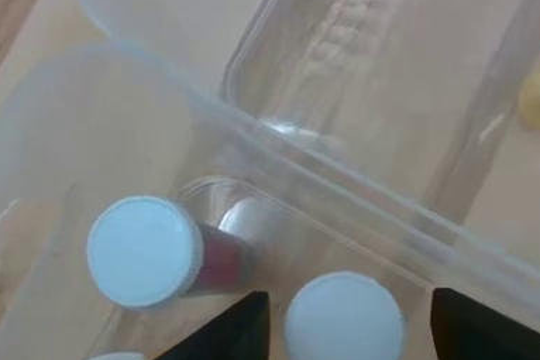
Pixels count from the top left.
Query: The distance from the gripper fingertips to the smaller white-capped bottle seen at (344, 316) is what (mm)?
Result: 11
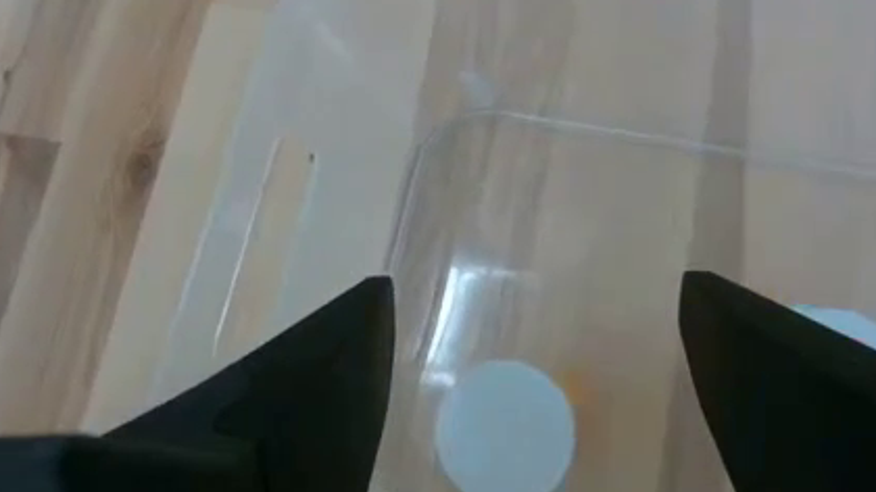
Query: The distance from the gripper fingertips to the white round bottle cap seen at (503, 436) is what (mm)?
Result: 33
